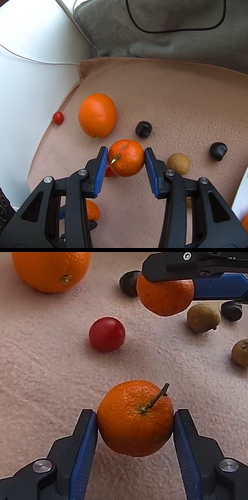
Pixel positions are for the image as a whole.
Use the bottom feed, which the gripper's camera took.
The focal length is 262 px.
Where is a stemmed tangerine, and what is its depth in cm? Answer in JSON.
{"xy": [136, 418], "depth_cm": 10.7}
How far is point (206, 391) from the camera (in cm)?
18.3
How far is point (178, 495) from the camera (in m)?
0.12
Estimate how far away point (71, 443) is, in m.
0.09
